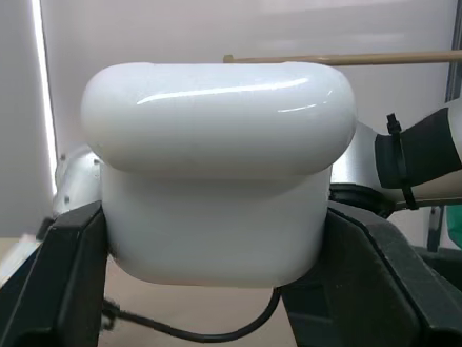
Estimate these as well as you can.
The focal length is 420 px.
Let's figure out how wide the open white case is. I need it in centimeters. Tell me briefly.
It's about 5 cm across.

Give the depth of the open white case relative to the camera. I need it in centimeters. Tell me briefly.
Looks like 9 cm.

